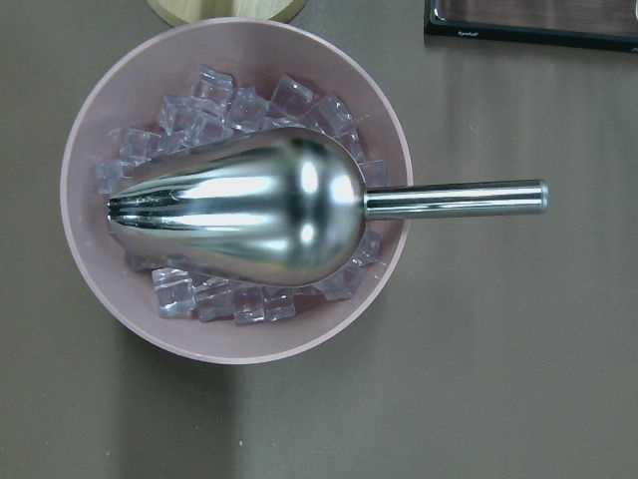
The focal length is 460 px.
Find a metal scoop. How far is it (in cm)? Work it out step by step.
Location: (271, 207)
Opposite edges: (313, 282), (339, 144)
Span in pixels = sqrt((339 - 313)^2 + (282 - 144)^2) = 140 px
Physical span: about 8.1 cm
Distance from the camera = focal length * physical span / span in pixels = 460 * 8.1 / 140 = 26.6 cm
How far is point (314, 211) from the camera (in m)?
0.25
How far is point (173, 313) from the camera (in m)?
0.29
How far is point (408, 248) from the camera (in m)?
0.37
